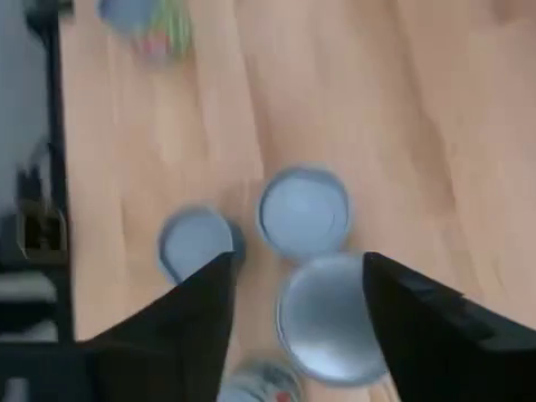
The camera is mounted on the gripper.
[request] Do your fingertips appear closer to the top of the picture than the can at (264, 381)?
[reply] Yes
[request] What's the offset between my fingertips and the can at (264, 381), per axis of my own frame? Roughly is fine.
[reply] Left by 15 millimeters; down by 132 millimeters; forward by 80 millimeters
